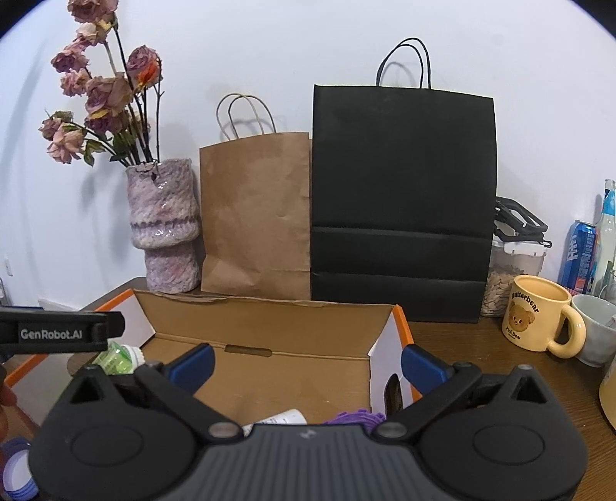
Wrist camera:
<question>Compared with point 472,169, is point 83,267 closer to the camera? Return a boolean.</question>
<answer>False</answer>
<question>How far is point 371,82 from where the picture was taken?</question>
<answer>38.5 centimetres.</answer>
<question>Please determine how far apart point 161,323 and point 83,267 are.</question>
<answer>58.5 centimetres.</answer>
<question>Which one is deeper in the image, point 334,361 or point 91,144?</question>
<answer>Point 91,144.</answer>
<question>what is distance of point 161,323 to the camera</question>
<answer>33.5 centimetres.</answer>
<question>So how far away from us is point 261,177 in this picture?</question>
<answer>41.7 centimetres.</answer>
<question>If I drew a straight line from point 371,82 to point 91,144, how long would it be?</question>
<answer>50.0 centimetres.</answer>
